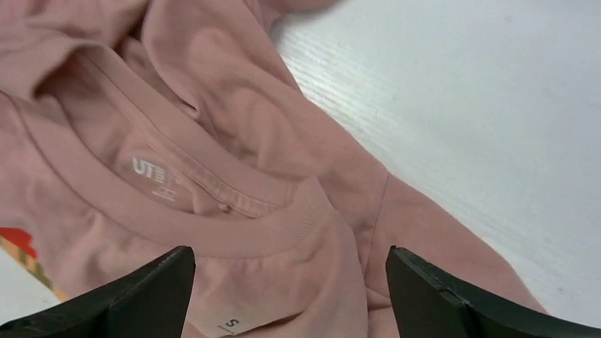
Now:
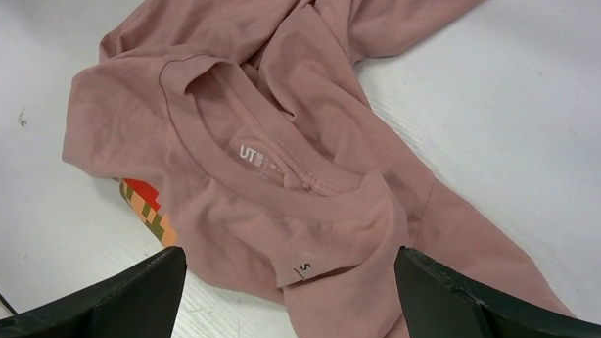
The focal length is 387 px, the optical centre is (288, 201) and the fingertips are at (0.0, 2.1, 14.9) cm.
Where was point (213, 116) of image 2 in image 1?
[89, 120]
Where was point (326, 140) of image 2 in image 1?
[245, 137]
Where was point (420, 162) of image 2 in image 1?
[367, 153]
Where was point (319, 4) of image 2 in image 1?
out of view
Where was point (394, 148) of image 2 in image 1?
[333, 139]
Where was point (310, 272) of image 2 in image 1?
[240, 328]
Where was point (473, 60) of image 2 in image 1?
[422, 7]
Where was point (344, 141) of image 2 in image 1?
[268, 136]
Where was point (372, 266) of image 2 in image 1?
[318, 313]
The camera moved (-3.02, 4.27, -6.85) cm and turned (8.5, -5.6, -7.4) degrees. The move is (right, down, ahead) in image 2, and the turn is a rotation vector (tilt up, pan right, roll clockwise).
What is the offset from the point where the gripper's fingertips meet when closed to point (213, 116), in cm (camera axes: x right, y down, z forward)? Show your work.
Same point in image 1: (89, 120)
Lens distortion: small
Without the rotation = (89, 120) rotated by (-8.5, 5.6, 7.4) degrees = (146, 160)
Shift in x = 146 - 213 = -67 px
Pixels from centre = 146 - 288 = -142 px
Depth = (focal length · move right - pixels from centre · move ahead) / shift = (387 · (-3.02) - (-142) · (-6.85)) / (-67) = (-1168.74 - 972.7) / (-67) = -2141.44 / (-67) = 32.0 cm
Right of the camera = (x - centre x) · depth / focal length = (213 - 288) · 32.0 / 387 = -6.2 cm
Down from the camera = (y - centre y) · depth / focal length = (116 - 201) · 32.0 / 387 = -7.0 cm
From the fingertips = (right, down, depth) - fingertips = (-6.2, -7.0, 32.0) - (0.0, 2.1, 14.9) = (-6.2, -9.1, 17.1) cm
If I closed now, would that point be between the fingertips? no
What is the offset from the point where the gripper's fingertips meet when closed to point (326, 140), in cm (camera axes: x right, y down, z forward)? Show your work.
Same point in image 1: (245, 137)
Lens distortion: small
Without the rotation = (245, 137) rotated by (-8.5, 5.6, 7.4) degrees = (288, 193)
Shift in y = 193 - 140 = 53 px
Pixels from centre = 193 - 201 = -8 px
Depth = (focal length · move down - pixels from centre · move ahead) / shift = (387 · 4.27 - (-8) · (-6.85)) / 53 = (1652.49 - 54.8) / 53 = 1597.69 / 53 = 30.1 cm
Right of the camera = (x - centre x) · depth / focal length = (326 - 288) · 30.1 / 387 = 3.0 cm
Down from the camera = (y - centre y) · depth / focal length = (140 - 201) · 30.1 / 387 = -4.7 cm
From the fingertips = (right, down, depth) - fingertips = (3.0, -4.7, 30.1) - (0.0, 2.1, 14.9) = (3.0, -6.8, 15.2) cm
If I closed now, would that point be between the fingertips? no
